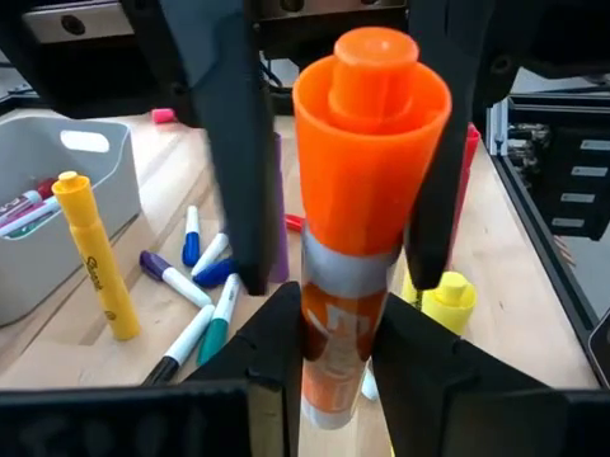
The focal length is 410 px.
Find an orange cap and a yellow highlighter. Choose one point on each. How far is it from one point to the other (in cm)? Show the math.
Orange cap: pixel (371, 97), depth ≈ 5.0 cm
Yellow highlighter: pixel (73, 185), depth ≈ 21.4 cm
Gap across the image ≈ 12.9 cm
Depth gap = 21.4 - 5.0 = 16.4 cm
Total distance = √(gap across the image² + depth gap²) = √(12.9² + 16.4²) = 20.9 cm
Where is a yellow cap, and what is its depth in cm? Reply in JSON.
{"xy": [447, 302], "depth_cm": 14.2}
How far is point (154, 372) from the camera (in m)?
0.242
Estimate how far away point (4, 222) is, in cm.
36.4
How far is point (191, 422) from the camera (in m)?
0.036
